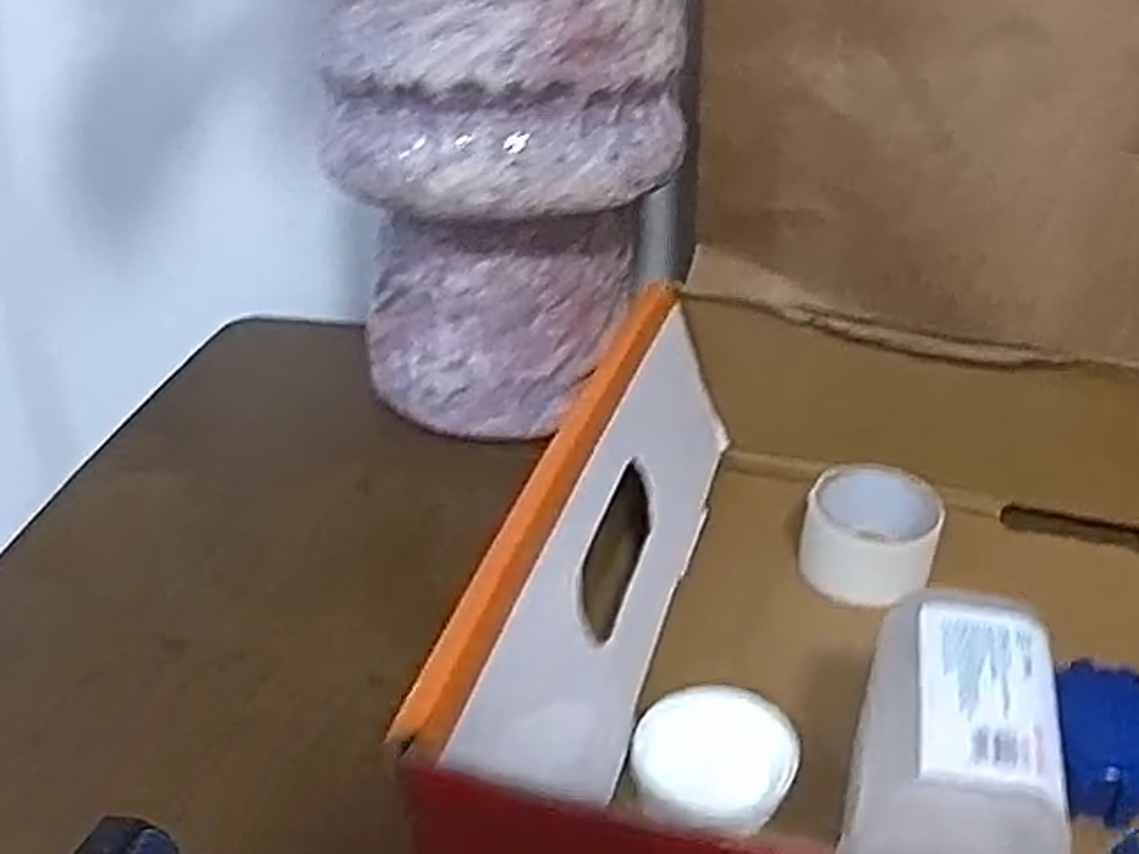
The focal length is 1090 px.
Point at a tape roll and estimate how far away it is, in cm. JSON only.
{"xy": [872, 534], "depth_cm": 34.9}
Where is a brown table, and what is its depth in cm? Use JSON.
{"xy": [226, 624], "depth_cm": 31.3}
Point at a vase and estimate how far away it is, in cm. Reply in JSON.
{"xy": [499, 95], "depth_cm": 31.6}
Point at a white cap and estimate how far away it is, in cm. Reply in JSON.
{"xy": [717, 756], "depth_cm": 26.0}
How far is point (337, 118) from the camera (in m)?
0.344
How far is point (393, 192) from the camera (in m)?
0.337
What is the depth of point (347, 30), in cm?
32.0
